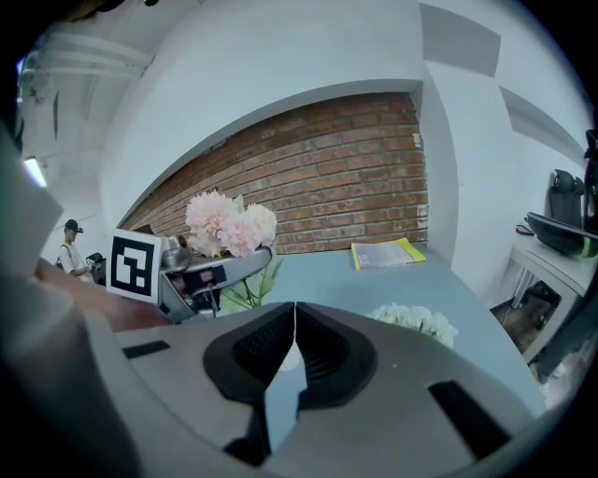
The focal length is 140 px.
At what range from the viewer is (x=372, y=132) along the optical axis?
46.7 cm

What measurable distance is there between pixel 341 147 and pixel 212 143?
2.072 ft

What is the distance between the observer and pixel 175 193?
85.8 cm

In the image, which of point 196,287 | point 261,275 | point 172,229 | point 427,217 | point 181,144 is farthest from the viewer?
point 172,229

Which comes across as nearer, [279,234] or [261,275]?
[261,275]

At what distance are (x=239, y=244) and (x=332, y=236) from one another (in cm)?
56.4

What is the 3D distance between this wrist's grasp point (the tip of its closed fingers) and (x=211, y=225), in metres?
0.107

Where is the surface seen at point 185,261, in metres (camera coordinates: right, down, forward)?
(-0.122, 0.030, 0.129)

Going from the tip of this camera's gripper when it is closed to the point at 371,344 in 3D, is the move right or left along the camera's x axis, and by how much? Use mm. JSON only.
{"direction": "right", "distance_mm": 38}

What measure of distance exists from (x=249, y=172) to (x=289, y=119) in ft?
1.038

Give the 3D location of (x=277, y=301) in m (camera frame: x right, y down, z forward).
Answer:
(-0.063, 0.207, 0.411)

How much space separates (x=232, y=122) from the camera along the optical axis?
0.471 metres

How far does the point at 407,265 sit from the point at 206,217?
0.567 meters

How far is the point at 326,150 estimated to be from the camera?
54.3 cm

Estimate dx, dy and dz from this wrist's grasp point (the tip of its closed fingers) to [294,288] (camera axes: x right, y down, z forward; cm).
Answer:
(-0.2, 12.9, 35.3)

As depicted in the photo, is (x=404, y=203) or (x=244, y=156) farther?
(x=244, y=156)

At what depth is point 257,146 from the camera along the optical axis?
1.997 ft

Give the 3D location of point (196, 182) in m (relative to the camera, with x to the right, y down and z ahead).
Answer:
(-0.650, -0.335, 0.770)

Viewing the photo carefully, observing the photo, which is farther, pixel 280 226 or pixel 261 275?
pixel 280 226

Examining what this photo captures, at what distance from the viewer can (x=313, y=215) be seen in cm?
64.8

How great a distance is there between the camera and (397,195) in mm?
520

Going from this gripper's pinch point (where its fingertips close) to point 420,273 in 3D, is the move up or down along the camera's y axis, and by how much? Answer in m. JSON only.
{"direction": "down", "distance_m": 0.070}

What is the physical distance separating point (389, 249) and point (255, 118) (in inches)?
31.04

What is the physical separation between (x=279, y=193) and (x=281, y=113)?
38.2 cm

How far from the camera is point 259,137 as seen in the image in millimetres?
591

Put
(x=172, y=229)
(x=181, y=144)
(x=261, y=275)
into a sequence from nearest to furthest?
(x=261, y=275)
(x=181, y=144)
(x=172, y=229)

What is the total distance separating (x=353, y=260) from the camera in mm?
543
